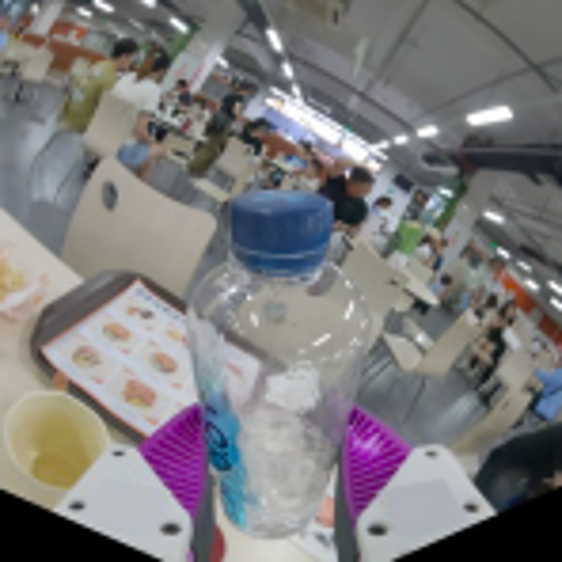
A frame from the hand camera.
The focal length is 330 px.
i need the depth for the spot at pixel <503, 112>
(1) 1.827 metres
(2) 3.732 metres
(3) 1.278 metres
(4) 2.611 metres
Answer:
(4) 2.611 metres
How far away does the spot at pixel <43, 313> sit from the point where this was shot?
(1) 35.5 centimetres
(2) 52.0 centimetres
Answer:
(1) 35.5 centimetres
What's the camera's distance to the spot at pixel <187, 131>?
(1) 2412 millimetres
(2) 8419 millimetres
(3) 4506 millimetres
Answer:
(1) 2412 millimetres
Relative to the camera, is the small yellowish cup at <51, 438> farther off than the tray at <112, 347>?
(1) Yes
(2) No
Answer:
(2) No
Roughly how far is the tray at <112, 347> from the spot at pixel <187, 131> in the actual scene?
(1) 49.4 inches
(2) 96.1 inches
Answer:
(2) 96.1 inches
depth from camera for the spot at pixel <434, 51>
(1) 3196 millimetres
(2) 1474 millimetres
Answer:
(1) 3196 millimetres
